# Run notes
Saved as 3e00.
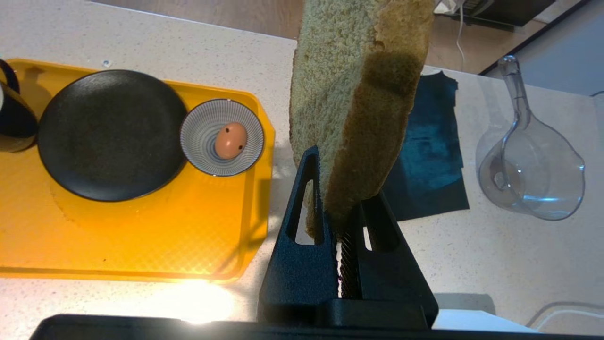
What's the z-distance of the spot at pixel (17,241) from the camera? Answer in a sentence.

The camera is 0.391 m from the spot at pixel (17,241).

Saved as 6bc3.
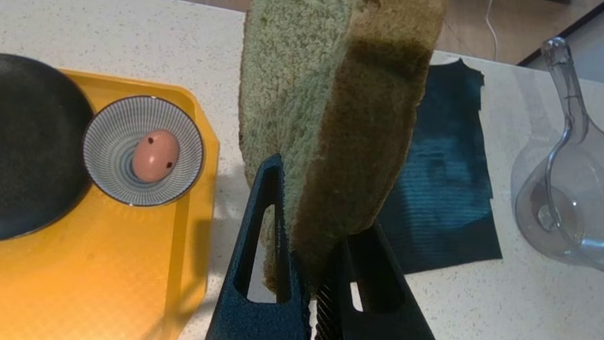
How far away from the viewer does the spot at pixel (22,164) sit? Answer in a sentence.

The camera is 0.423 m from the spot at pixel (22,164).

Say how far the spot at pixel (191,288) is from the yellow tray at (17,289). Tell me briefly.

Estimated: 0.164 m.

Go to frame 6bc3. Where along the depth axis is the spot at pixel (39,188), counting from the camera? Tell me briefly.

0.421 m, roughly.

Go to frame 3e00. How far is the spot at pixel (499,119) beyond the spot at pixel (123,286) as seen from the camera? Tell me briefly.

Just about 0.177 m.

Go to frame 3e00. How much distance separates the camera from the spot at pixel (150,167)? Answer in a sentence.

It's roughly 0.423 m from the lens.

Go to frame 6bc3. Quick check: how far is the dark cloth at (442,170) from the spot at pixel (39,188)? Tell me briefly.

Somewhere around 0.444 m.

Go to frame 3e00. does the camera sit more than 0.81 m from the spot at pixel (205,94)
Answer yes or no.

No.

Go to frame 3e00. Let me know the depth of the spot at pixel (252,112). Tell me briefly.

Approximately 0.419 m.

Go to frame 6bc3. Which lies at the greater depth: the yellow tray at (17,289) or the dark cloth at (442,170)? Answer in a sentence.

That's the dark cloth.

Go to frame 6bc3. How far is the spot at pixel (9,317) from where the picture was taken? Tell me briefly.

Depth: 0.398 m.

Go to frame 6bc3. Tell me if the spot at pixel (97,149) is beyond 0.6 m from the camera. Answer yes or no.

No.

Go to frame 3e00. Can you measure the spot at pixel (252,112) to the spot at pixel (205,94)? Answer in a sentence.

The distance is about 0.094 m.

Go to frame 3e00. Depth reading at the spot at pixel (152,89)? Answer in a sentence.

I'd estimate 0.435 m.

